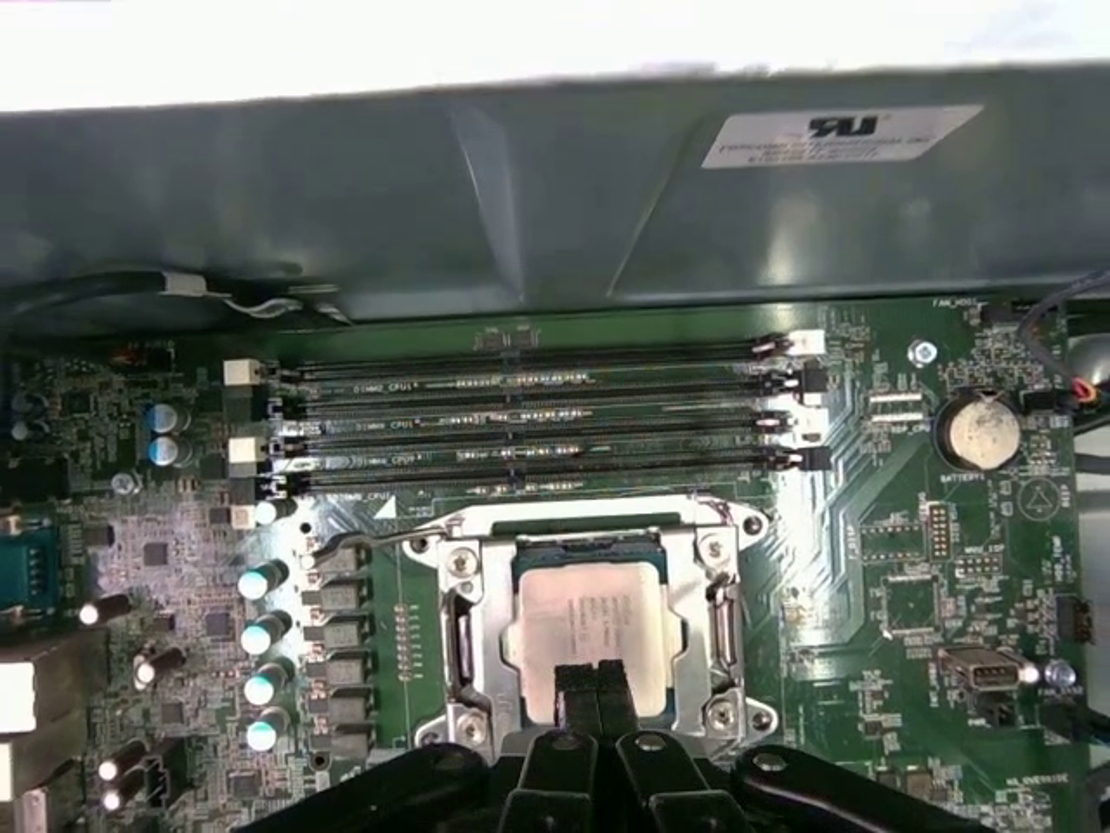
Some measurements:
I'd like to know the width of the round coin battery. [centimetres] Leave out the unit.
2.3
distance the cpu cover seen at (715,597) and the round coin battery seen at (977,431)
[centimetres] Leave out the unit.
8.7
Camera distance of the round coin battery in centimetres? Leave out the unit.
19.1
